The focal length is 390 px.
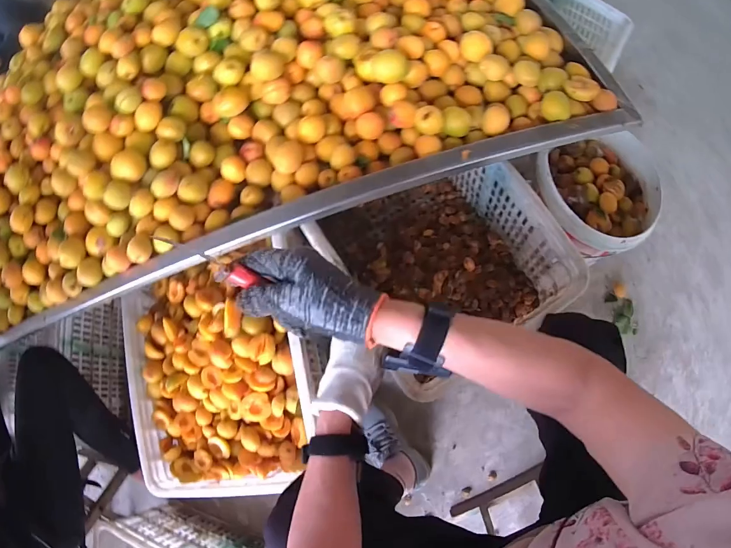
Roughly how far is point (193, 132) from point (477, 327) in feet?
1.46

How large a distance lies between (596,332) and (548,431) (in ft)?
0.42

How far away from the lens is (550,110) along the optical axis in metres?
0.43

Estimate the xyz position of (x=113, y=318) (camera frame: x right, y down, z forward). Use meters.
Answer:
(-0.627, 0.108, 0.825)

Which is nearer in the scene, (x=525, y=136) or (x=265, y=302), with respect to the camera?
(x=265, y=302)

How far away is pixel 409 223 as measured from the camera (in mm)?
862

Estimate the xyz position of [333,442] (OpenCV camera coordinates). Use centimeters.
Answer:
(-2.8, 16.0, 34.9)

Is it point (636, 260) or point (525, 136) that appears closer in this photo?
point (525, 136)

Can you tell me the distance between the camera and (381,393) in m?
0.81

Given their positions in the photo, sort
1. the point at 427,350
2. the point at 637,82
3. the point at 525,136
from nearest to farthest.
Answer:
the point at 427,350 < the point at 525,136 < the point at 637,82

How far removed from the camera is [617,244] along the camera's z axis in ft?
1.88

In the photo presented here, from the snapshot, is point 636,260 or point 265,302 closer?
point 265,302

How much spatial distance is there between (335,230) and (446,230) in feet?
0.84

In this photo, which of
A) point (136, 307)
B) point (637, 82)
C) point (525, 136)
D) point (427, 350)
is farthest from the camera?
point (637, 82)

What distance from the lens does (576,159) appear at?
67.2 cm

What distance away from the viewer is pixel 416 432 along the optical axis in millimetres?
751

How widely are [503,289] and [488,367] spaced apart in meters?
0.49

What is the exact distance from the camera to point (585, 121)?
41.5 cm

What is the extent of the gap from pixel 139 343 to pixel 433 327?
0.60m

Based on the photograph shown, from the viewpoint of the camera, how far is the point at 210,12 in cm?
43.7

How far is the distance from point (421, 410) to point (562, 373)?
523 millimetres

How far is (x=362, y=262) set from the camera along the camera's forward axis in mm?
864

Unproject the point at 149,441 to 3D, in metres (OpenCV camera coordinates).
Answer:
(-0.391, 0.308, 0.590)
